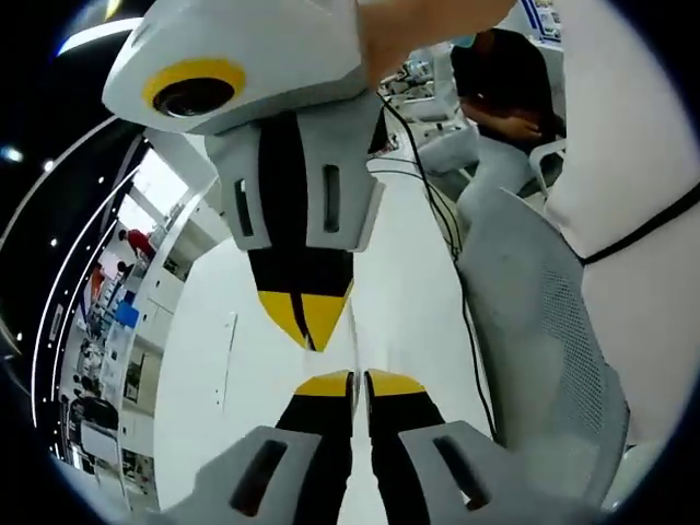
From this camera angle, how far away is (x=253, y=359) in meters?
0.47

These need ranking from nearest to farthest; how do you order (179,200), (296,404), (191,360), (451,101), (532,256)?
(296,404) → (532,256) → (191,360) → (451,101) → (179,200)

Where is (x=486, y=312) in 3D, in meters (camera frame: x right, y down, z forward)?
(0.191, 0.072, 0.295)

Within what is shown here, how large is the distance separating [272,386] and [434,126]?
210.1 centimetres

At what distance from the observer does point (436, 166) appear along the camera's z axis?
3.106 ft

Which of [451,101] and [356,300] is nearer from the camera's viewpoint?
[356,300]

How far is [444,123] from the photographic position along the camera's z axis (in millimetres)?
1482

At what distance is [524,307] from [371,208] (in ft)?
0.81

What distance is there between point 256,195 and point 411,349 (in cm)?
32.0

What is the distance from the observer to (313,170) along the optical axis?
8.6cm

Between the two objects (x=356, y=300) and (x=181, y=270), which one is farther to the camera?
(x=181, y=270)

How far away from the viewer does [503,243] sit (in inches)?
9.85

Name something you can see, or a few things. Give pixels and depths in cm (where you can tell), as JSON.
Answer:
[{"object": "worktop", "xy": [197, 360], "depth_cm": 57.4}, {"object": "grey mesh chair", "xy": [536, 328]}]

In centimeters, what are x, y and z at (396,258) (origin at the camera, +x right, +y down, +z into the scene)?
(8.0, -0.8, 45.2)

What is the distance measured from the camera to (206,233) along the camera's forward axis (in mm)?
2529

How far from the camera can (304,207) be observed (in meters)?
0.10

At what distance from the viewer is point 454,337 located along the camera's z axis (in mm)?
313

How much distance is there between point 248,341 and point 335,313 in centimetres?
50.7
